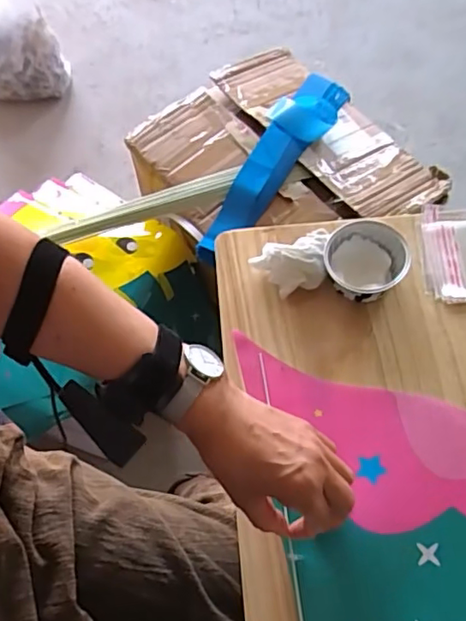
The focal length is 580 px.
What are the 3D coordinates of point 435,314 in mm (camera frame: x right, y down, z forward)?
(203, 7, 589)

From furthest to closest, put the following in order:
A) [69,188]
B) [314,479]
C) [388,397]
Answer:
[69,188]
[388,397]
[314,479]

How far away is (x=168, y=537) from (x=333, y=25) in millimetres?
1588

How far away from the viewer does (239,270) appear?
0.619 m

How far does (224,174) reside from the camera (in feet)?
3.011

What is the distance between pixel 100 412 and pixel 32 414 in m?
0.466

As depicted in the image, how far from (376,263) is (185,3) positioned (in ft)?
4.821

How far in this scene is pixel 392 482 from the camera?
1.636ft

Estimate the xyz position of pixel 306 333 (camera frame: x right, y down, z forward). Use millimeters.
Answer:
(73, 26, 582)

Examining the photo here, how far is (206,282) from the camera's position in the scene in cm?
100.3

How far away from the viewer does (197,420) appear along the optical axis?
0.410 m

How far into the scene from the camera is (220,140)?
0.970 metres

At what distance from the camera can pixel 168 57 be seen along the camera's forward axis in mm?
1623

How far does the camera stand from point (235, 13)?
1738 mm

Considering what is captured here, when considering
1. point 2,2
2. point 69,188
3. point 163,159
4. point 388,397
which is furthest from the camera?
point 2,2

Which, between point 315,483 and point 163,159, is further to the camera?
point 163,159

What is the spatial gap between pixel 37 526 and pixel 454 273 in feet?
1.524

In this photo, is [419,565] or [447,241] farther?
[447,241]

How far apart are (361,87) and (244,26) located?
1.217ft

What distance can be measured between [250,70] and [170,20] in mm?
792

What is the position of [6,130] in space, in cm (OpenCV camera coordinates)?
(-58.8, -45.5, 157.2)

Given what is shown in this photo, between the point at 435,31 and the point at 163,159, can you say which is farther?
the point at 435,31

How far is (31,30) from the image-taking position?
1459 millimetres
